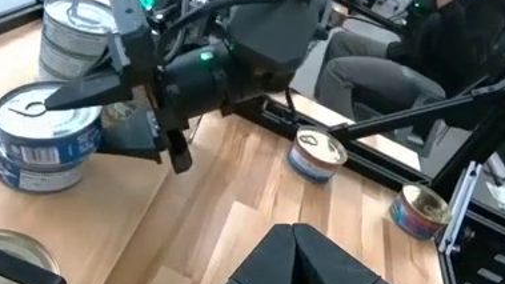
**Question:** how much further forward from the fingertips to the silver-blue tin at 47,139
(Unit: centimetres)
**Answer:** Depth-wise, along the approach, the silver-blue tin at 47,139 lies in front of the fingers by 24 cm.

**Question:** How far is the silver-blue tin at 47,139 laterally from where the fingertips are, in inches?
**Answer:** The arm's lateral step to align the jaws with the silver-blue tin at 47,139 is 7 in to the left.

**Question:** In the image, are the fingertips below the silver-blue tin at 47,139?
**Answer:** Yes.

